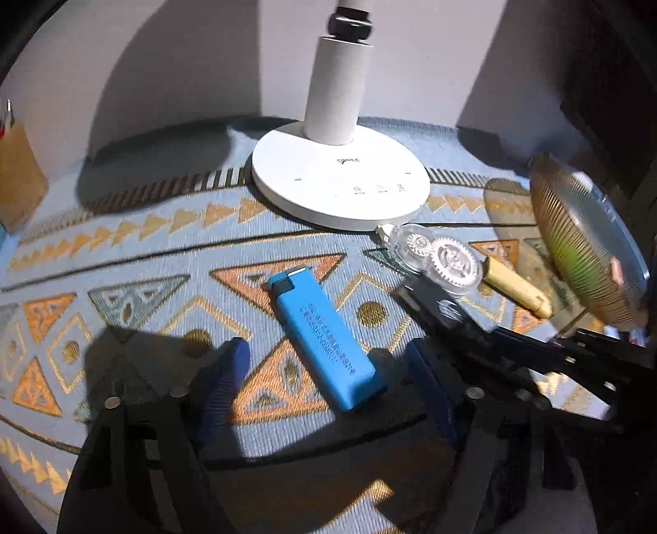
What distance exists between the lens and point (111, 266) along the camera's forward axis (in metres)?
0.13

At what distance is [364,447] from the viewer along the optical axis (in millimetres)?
102

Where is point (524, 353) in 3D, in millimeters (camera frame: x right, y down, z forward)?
(119, 47, 110)

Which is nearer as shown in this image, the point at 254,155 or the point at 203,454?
the point at 203,454

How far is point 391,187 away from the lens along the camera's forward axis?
187 mm

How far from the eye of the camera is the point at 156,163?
19.6 centimetres

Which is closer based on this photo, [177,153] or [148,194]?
[148,194]

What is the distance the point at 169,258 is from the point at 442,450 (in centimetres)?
20.2

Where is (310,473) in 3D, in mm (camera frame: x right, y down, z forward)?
(-7, 94, 92)

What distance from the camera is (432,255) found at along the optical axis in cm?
15.9

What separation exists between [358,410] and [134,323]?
0.446ft

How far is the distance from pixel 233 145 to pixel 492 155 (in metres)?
0.38

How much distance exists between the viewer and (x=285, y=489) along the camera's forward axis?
0.282ft

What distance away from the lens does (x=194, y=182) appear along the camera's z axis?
0.18m

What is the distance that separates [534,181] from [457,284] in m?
0.18

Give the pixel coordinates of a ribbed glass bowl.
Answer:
[591, 247]

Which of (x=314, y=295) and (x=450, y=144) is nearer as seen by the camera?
(x=314, y=295)

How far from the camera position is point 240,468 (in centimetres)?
8.8
